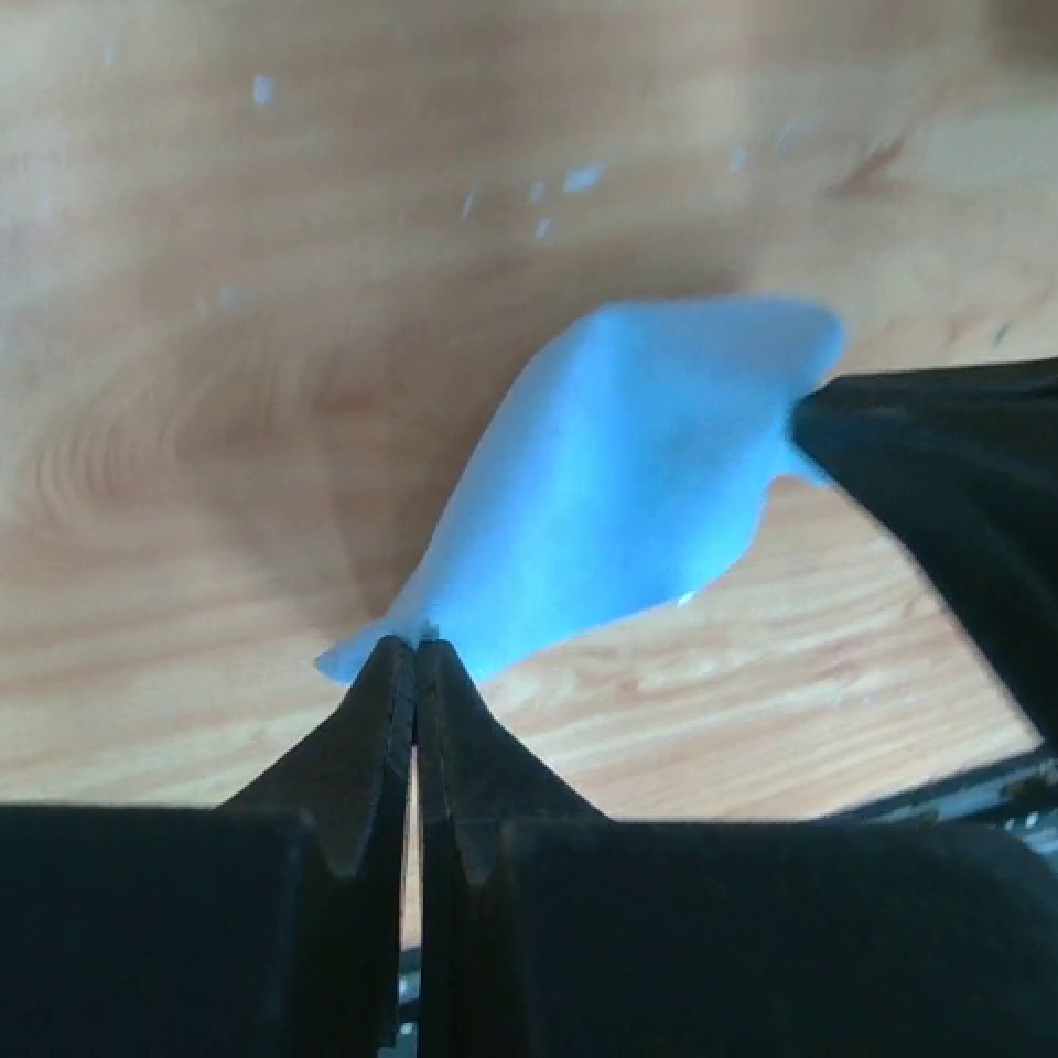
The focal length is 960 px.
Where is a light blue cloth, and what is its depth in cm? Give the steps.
Position in the image: (602, 512)
Opposite edges: (496, 416), (684, 593)
Span in the image = sqrt((684 - 496)**2 + (593 - 416)**2) = 258 px
Actual span ~ 5.0 cm
Depth = focal length * actual span / span in the image = 960 * 5.0 / 258 = 18.6 cm
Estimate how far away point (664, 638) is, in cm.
26.5
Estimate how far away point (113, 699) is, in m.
0.228
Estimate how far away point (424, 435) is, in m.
0.222
